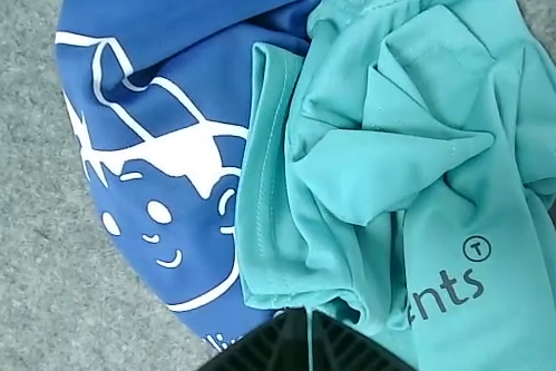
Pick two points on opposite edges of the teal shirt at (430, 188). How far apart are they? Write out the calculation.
Actual size ≈ 14.2 cm
Edge pixels: (243, 168), (552, 202)
Size in pixels = √((552 - 243)² + (202 - 168)²) = 311 px
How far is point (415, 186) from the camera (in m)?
0.199
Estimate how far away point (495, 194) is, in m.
0.196
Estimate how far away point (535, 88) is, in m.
0.213
